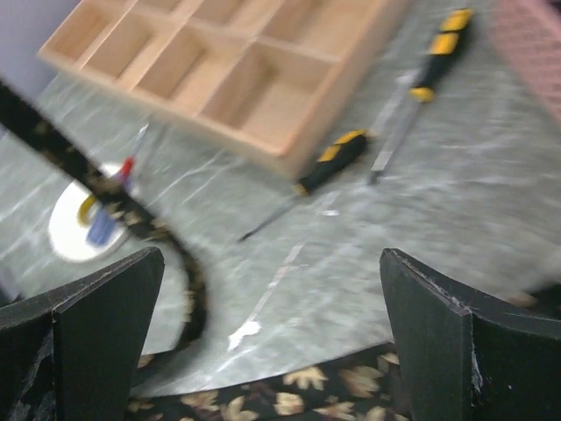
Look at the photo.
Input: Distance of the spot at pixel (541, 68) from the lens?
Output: ~11.9 in
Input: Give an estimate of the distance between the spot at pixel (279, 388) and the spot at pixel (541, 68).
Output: ~13.1 in
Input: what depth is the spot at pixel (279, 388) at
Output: ~12.0 in
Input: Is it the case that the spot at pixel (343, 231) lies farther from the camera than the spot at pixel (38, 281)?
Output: nope
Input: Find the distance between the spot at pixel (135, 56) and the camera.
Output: ~21.1 in
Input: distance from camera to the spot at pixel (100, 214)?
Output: ~16.2 in
